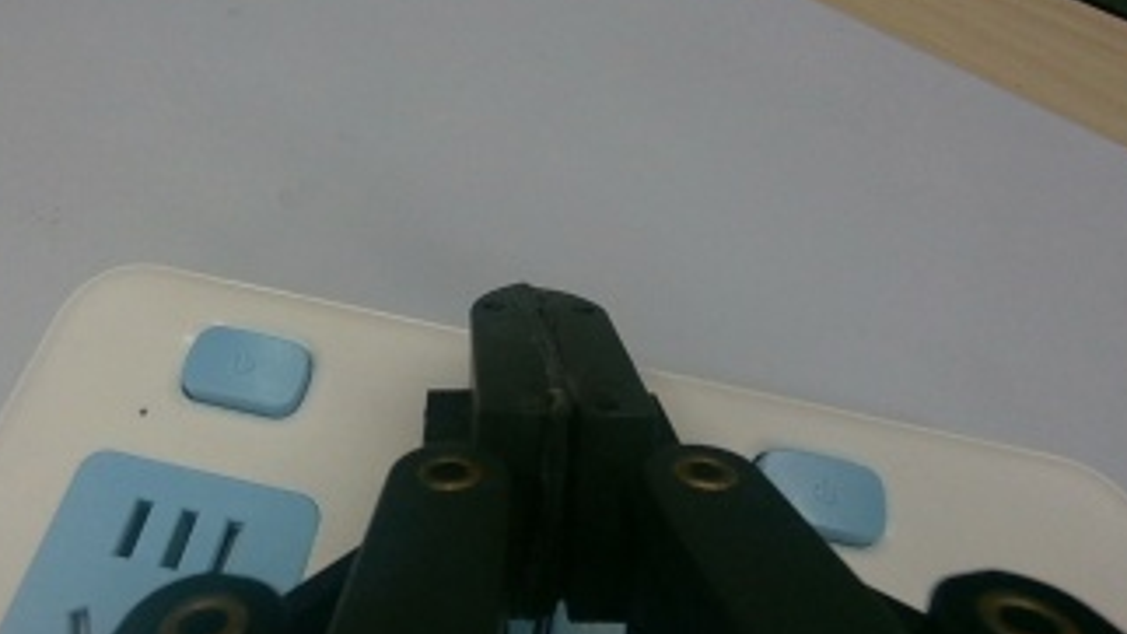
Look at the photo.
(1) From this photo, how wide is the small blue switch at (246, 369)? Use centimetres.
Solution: roughly 1 centimetre
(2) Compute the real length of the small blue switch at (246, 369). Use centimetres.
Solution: It's about 2 centimetres long.
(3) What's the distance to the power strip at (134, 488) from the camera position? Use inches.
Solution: 4 inches, roughly.
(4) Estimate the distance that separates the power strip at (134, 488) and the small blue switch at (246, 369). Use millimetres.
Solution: It's about 22 millimetres.
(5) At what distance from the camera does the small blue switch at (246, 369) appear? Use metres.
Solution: Roughly 0.11 metres from the viewpoint.
